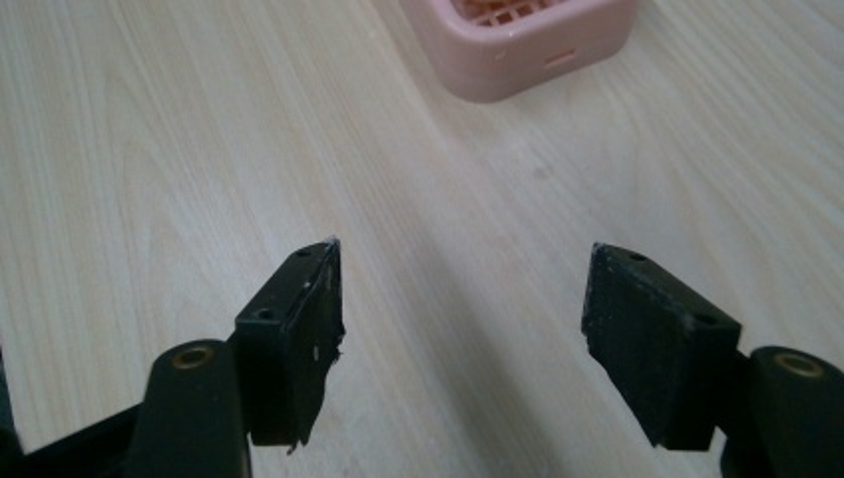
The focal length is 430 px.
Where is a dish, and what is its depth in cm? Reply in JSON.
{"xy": [528, 38], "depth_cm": 15.5}
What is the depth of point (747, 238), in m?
0.155
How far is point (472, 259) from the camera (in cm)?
16.0
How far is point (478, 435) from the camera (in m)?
0.142
